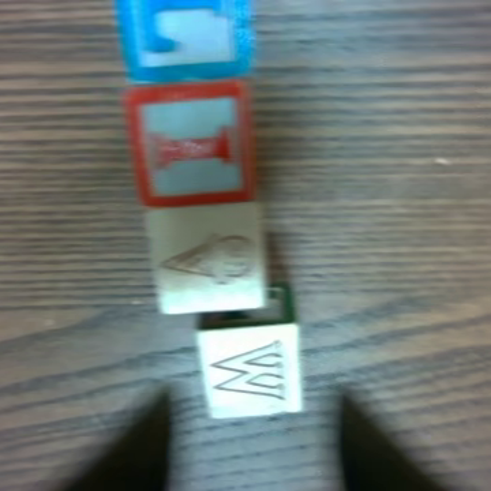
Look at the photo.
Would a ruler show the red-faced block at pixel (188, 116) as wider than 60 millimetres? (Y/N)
N

